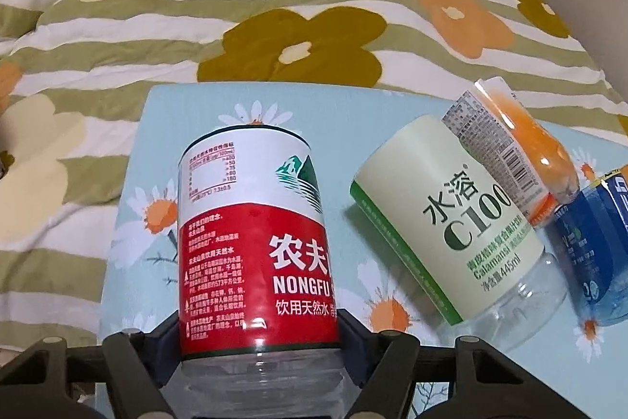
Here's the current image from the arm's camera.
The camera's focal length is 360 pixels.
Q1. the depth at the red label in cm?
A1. 11.1cm

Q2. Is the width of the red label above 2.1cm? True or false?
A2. true

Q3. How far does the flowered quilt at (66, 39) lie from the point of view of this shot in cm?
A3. 52.3cm

